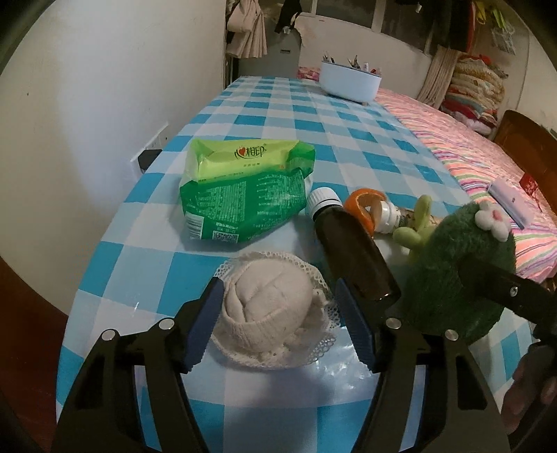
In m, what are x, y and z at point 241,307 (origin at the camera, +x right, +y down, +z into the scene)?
(-0.020, 0.042, 0.108)

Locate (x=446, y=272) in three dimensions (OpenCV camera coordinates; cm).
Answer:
(10.4, 2.7, 10.2)

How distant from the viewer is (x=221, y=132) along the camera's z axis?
0.32 m

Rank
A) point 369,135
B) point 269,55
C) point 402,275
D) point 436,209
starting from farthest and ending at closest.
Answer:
point 269,55
point 369,135
point 436,209
point 402,275

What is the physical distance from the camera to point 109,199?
37.5 centimetres

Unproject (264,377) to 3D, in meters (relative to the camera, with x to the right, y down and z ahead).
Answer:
(-0.009, 0.092, 0.110)

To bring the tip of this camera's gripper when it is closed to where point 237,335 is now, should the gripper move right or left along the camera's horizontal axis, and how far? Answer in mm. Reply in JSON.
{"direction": "left", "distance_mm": 21}

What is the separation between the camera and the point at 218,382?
104 mm

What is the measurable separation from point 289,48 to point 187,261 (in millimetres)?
2012

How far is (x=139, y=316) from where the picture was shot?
0.12 meters

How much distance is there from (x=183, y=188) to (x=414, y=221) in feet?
0.69

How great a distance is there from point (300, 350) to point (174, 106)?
825mm

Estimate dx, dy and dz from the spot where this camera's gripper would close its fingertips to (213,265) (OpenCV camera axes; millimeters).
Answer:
(-51, -7, 31)

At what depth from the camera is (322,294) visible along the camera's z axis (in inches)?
4.83

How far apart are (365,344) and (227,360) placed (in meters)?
0.09

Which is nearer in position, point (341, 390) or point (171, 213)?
point (341, 390)

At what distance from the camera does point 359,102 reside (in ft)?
1.93

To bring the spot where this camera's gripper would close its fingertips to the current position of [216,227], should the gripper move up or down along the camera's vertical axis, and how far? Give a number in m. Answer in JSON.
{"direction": "up", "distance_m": 0.036}

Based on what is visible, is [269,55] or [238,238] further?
[269,55]

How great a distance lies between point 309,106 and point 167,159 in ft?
1.24

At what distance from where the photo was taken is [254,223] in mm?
163

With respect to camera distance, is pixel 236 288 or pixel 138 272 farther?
pixel 138 272

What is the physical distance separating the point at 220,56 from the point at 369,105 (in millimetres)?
1035

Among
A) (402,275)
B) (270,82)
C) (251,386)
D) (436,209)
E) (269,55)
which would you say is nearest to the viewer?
(251,386)

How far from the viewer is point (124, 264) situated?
14.9 cm

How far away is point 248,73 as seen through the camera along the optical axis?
156.6cm

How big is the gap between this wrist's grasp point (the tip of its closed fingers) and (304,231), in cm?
7.4
